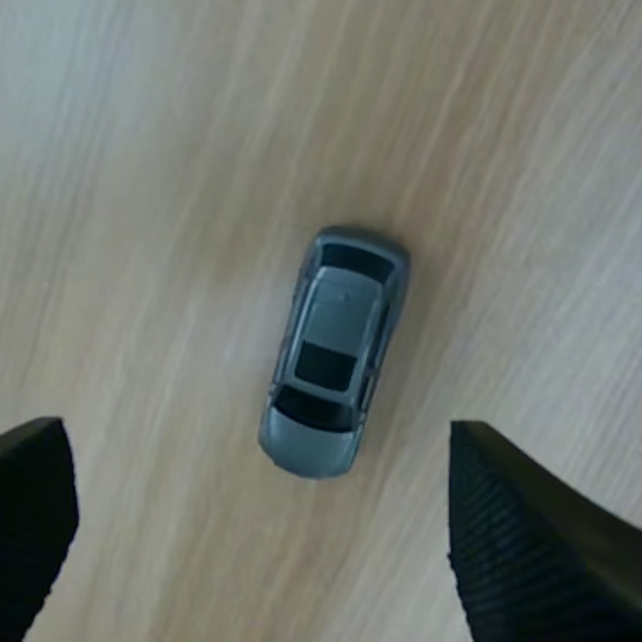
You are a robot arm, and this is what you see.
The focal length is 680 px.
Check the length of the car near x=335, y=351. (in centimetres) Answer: About 6.8 cm, I think.
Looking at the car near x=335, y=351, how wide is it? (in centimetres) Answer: Best guess: 2.5 cm.
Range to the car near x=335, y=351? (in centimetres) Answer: The camera is 16.5 cm from the car near x=335, y=351.
